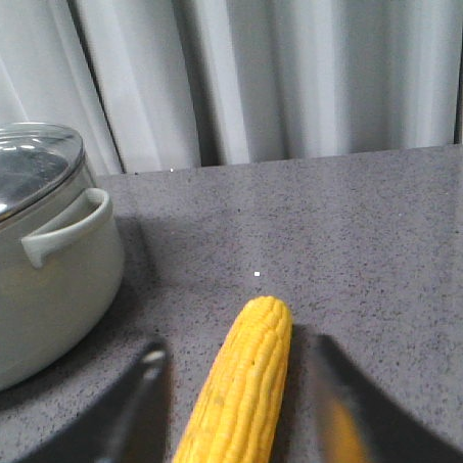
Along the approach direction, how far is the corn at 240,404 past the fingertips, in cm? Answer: approx. 13.5 centimetres
